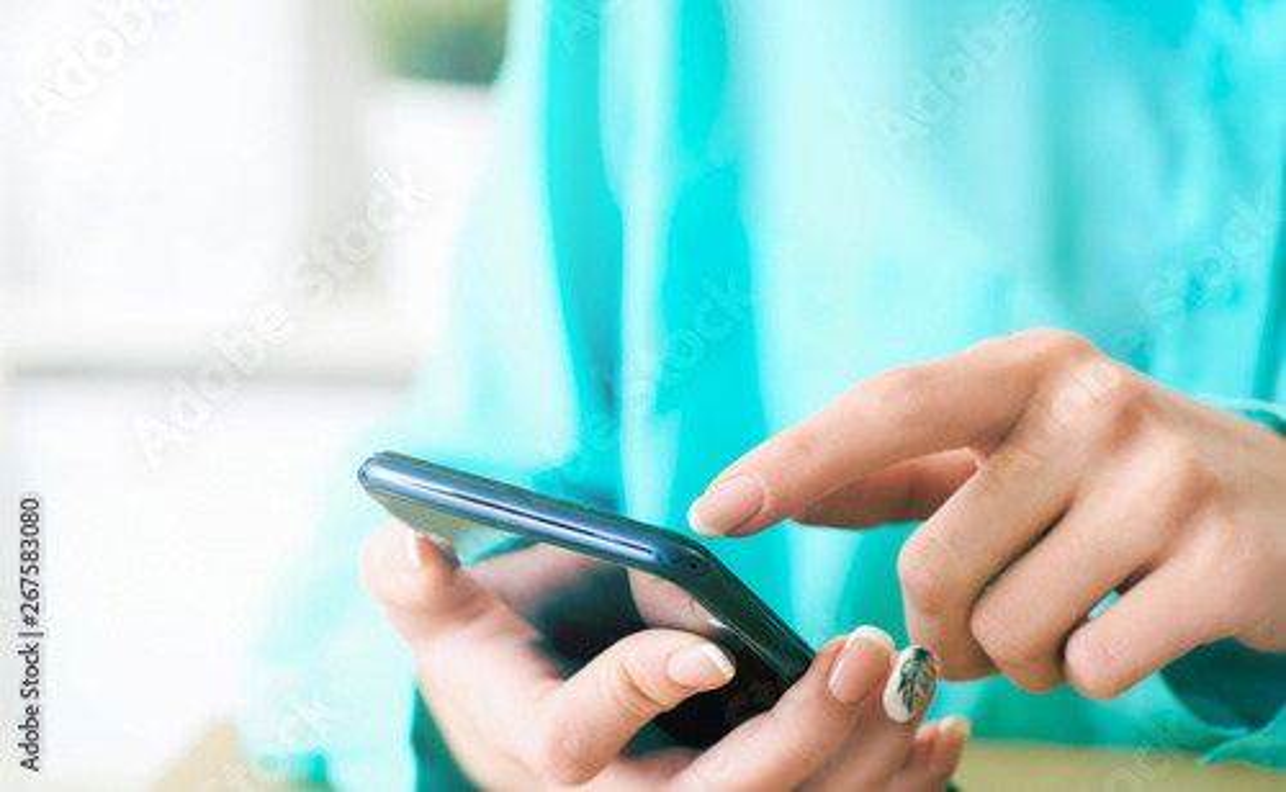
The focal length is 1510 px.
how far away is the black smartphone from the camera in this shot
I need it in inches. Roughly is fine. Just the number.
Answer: 13
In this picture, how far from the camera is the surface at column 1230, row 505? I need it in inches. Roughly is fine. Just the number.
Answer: 14
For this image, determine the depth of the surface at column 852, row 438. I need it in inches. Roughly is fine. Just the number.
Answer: 13
